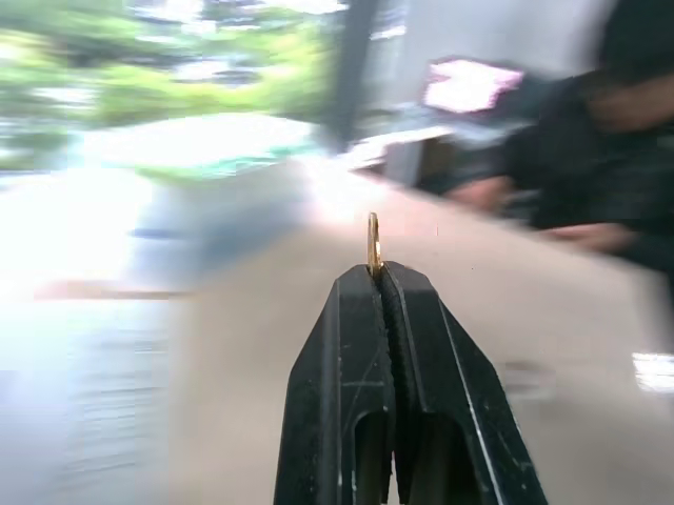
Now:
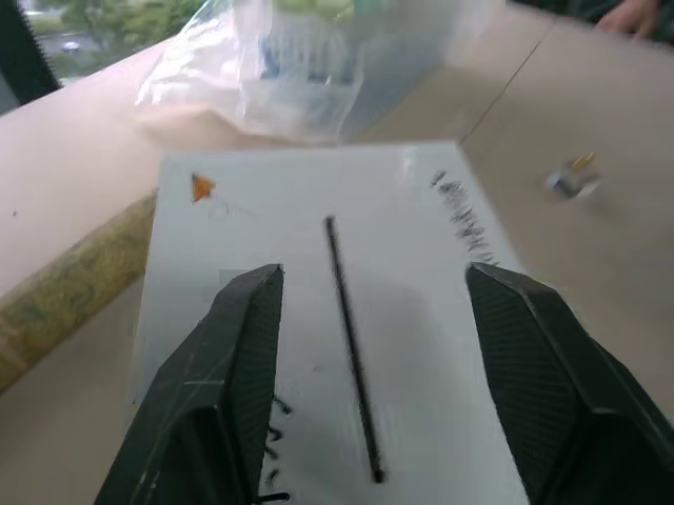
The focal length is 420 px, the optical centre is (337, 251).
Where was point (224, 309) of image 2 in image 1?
on the gripper
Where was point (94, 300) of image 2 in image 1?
out of view
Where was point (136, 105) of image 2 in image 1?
out of view
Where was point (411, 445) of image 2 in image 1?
out of view
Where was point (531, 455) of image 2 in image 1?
on the gripper
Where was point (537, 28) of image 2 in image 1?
[385, 201]
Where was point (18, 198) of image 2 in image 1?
out of view
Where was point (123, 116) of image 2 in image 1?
out of view
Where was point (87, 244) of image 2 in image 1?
out of view
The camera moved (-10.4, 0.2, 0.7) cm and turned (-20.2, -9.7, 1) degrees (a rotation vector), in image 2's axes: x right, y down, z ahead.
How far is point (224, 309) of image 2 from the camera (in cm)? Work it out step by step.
Same point in image 1: it moves with the camera, so can't triangulate
Depth by eye ≈ 7.8 cm
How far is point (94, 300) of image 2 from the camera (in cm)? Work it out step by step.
Same point in image 1: out of view, so can't triangulate
Depth by eye ≈ 26.5 cm
